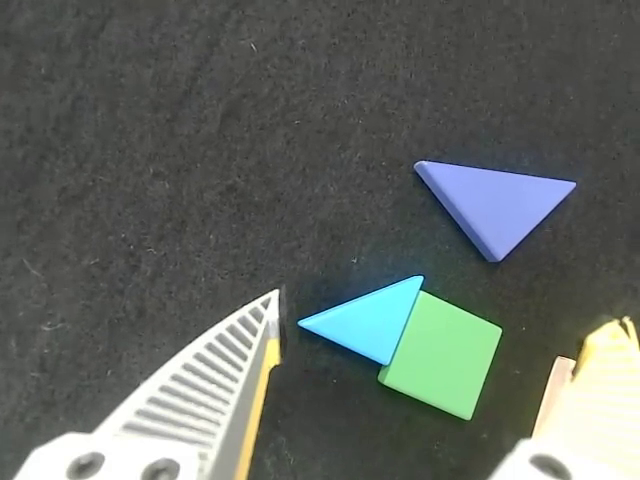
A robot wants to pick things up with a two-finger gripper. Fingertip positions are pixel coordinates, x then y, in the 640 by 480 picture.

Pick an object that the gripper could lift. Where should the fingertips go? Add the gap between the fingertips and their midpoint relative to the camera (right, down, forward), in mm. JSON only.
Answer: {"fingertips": [[382, 177], [593, 191]], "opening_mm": 89, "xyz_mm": [70, -19, 174]}

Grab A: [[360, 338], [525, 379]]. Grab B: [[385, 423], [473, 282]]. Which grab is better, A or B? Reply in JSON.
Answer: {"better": "B", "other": "finger_hits_object"}

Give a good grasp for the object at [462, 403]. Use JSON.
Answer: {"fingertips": [[357, 406], [444, 260]]}

